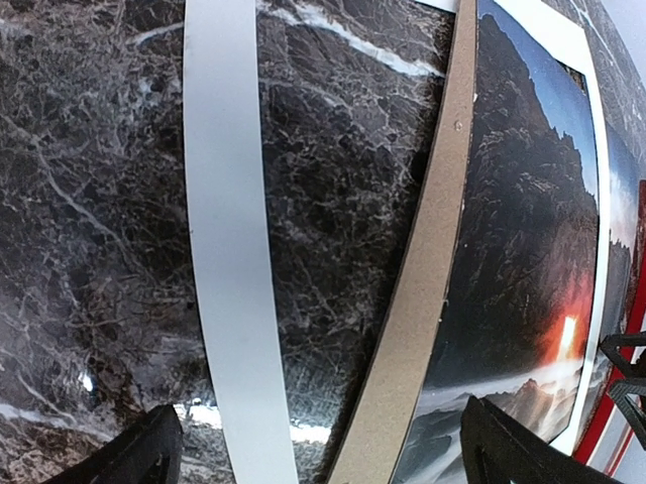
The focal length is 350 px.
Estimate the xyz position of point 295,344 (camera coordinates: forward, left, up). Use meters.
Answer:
(0.120, 0.007, -0.036)

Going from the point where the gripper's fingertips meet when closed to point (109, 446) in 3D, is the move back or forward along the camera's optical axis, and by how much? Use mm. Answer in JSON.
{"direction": "back", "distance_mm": 30}

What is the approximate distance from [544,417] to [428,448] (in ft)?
0.441

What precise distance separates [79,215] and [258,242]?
2.34 inches

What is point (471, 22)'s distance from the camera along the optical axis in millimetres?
137

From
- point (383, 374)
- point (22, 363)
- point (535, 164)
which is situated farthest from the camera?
point (535, 164)

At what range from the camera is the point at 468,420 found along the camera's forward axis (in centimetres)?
8.8

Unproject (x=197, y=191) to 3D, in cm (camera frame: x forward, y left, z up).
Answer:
(10.3, 3.6, 1.6)

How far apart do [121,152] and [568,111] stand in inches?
10.04

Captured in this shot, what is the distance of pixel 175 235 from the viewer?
0.102 m

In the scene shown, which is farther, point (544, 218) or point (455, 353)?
point (544, 218)

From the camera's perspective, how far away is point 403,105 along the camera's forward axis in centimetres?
13.0

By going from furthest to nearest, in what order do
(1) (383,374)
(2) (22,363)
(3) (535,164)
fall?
1. (3) (535,164)
2. (1) (383,374)
3. (2) (22,363)

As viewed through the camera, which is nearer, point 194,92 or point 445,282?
point 194,92

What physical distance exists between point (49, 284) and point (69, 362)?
0.087ft

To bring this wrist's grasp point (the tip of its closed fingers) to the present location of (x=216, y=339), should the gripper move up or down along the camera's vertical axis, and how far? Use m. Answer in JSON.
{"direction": "up", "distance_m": 0.022}

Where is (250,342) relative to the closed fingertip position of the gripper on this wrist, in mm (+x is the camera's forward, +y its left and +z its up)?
(21, 24, 20)

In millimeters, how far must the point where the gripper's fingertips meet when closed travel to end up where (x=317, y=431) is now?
41

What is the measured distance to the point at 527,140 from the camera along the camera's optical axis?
157 mm

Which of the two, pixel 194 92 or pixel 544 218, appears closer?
pixel 194 92

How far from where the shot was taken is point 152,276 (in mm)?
100

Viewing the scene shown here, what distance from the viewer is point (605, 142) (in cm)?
21.0

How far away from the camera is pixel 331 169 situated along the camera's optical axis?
120mm

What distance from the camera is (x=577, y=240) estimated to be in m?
0.192

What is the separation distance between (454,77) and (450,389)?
0.146 meters

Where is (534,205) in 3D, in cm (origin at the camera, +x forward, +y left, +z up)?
(16.3, -12.1, 2.1)

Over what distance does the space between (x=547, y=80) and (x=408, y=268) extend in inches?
6.35
